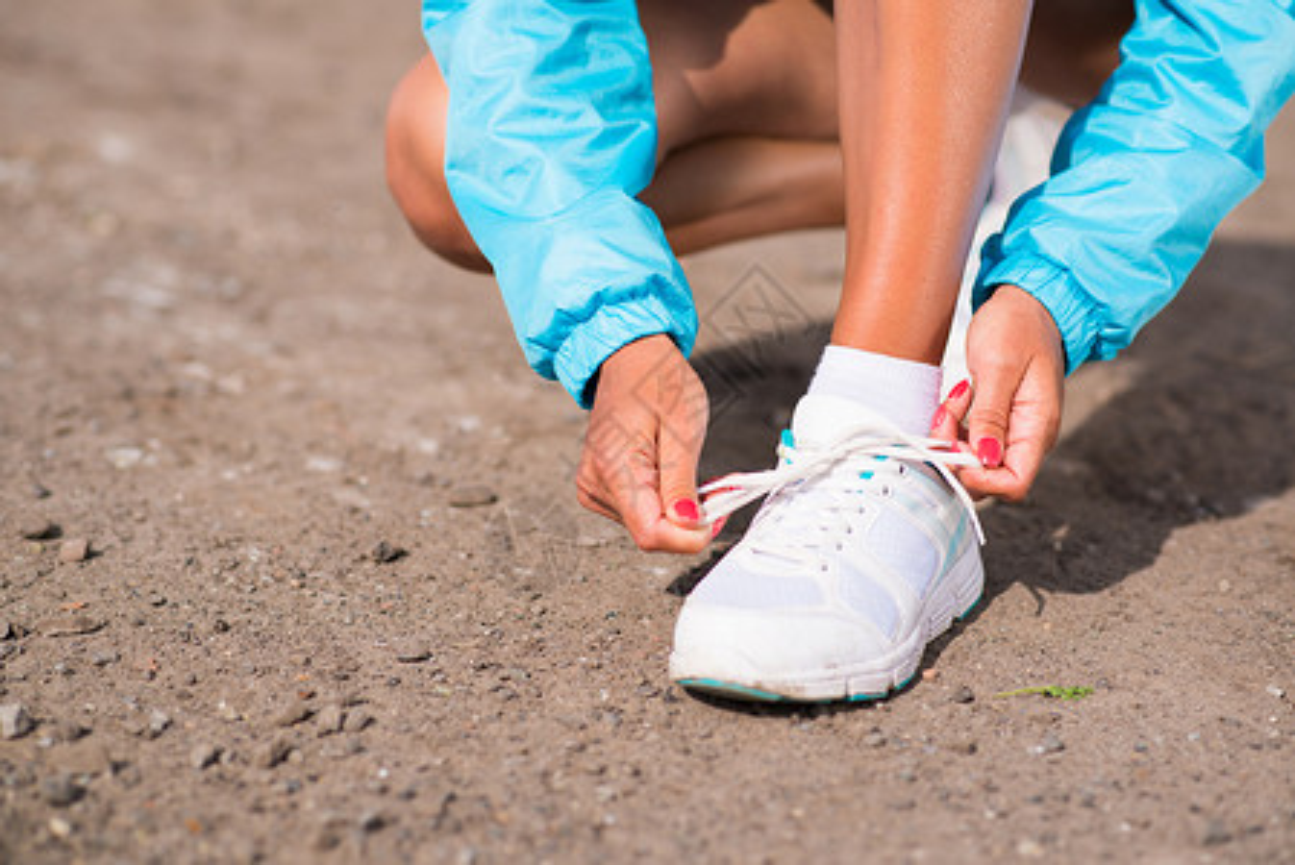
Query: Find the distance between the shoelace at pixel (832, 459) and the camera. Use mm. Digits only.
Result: 1010
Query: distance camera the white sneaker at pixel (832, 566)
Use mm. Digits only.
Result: 977
